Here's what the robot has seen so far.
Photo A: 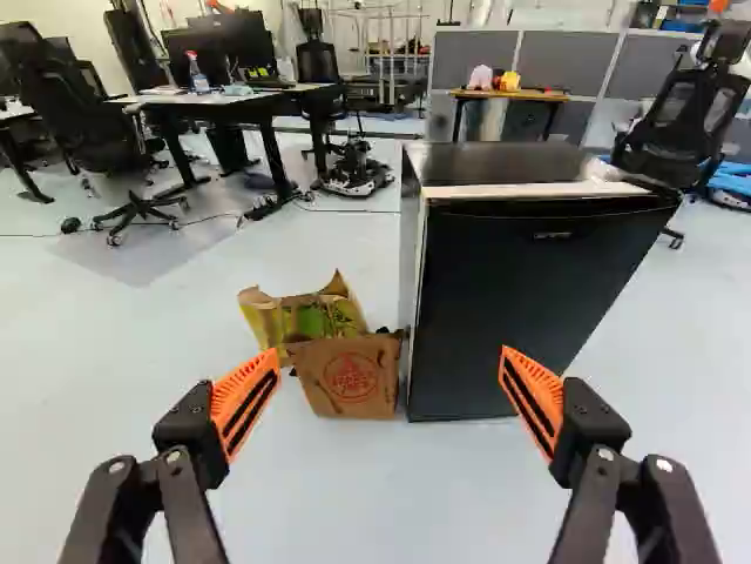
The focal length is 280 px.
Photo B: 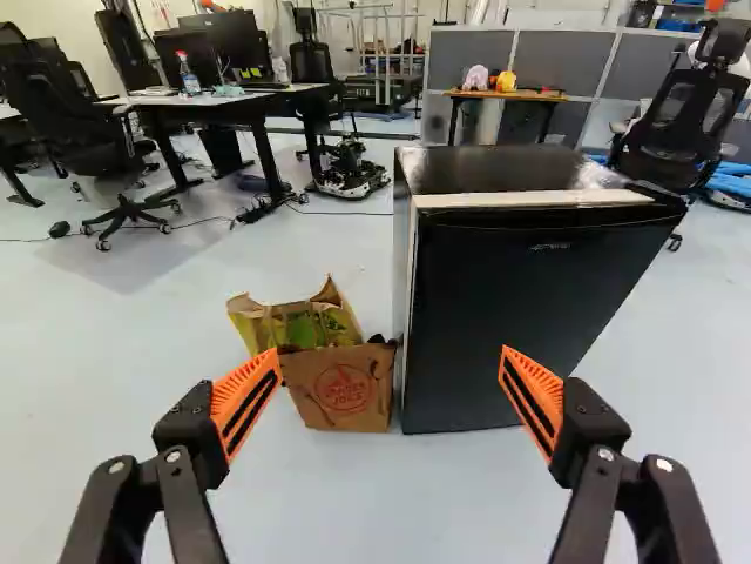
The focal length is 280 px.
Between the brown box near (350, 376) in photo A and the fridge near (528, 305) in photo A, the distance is 0.570 m.
